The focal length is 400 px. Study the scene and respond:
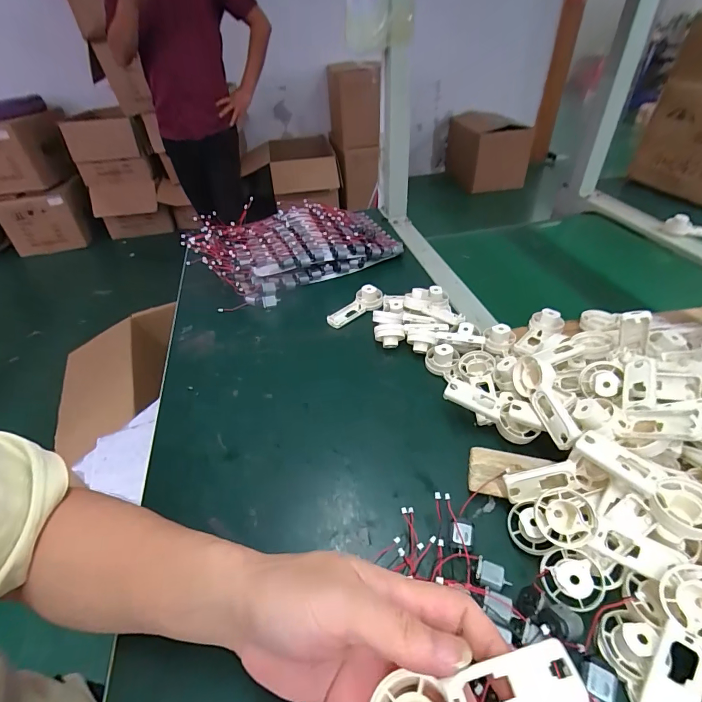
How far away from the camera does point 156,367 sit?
123.4 centimetres

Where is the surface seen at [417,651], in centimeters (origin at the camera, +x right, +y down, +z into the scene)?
(2.9, 13.2, 17.5)

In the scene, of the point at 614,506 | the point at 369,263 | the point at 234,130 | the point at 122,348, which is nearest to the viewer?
the point at 614,506

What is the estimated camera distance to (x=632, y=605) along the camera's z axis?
10.51 inches

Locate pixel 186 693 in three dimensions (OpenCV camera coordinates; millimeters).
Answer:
(-107, 222, 258)

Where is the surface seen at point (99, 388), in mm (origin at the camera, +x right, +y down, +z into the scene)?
(-765, 115, 1211)

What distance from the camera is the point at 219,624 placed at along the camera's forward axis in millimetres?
214

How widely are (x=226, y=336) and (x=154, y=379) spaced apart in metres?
0.829

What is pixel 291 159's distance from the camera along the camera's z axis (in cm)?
265.9

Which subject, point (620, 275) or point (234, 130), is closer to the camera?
point (620, 275)

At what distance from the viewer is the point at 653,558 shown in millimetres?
269

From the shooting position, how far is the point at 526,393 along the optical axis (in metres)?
0.388

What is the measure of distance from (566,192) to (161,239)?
8.096ft

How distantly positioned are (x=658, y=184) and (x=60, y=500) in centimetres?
115.8

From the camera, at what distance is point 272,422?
1.406ft

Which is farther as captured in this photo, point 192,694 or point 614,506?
point 614,506

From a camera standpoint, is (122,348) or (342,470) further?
(122,348)

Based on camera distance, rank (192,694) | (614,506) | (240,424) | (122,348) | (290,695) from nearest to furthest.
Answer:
(290,695), (192,694), (614,506), (240,424), (122,348)

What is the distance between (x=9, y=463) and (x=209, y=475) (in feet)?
0.502

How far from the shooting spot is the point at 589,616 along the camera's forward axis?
270 millimetres

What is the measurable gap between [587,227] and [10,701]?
1098mm

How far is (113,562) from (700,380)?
18.97 inches

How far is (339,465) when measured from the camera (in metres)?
0.391
